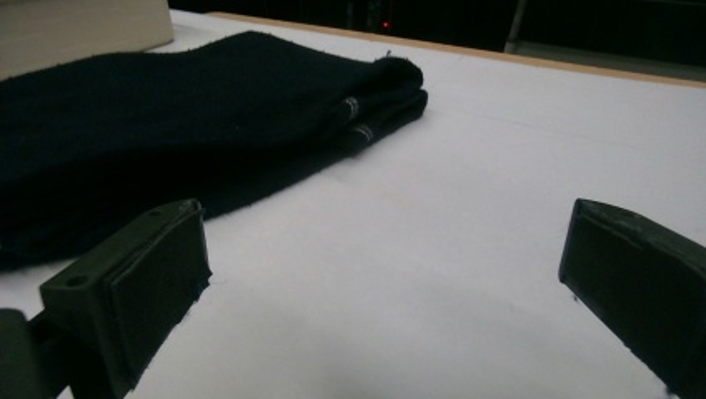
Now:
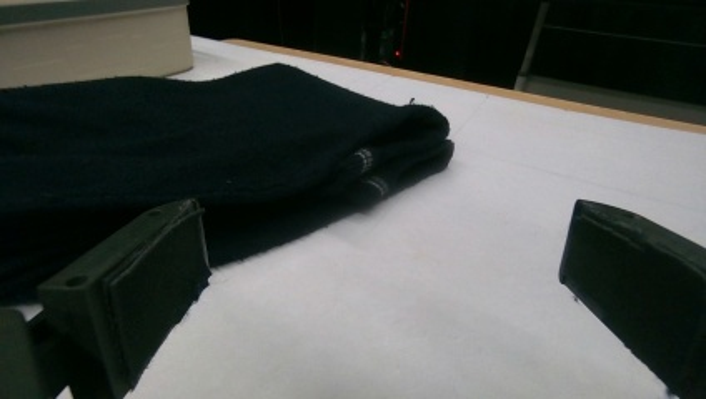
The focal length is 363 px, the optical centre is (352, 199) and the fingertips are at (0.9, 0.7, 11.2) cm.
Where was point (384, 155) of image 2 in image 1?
[368, 104]
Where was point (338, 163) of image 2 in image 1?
[329, 110]
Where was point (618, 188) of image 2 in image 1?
[591, 137]
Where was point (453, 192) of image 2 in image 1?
[431, 138]
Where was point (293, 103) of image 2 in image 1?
[271, 67]
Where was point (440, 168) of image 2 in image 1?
[416, 116]
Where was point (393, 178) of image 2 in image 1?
[377, 125]
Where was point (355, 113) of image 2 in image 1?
[335, 71]
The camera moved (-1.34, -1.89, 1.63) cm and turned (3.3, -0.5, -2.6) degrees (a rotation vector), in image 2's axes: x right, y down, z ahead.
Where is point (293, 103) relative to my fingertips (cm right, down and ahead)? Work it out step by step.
Same point in image 1: (271, 67)
Lens distortion: small
Corrected for the turn = (271, 67) rotated by (-3.3, 0.5, 2.6) degrees = (281, 87)
Parallax in y = 87 - 103 = -16 px
Pixels from centre = 87 - 199 = -112 px
Depth = (focal length * move down - pixels from centre * move ahead) / parallax = (363 * (-1.89) - (-112) * 1.63) / (-16) = (-686.07 - (-182.56)) / (-16) = -503.51 / (-16) = 31.5 cm
Right of the camera = (x - centre x) * depth / focal length = (293 - 352) * 31.5 / 363 = -5.1 cm
Down from the camera = (y - centre y) * depth / focal length = (103 - 199) * 31.5 / 363 = -8.3 cm
From the fingertips = (right, down, depth) - fingertips = (-5.1, -8.3, 31.5) - (0.9, 0.7, 11.2) = (-6.0, -9.0, 20.3) cm
Between the fingers? no
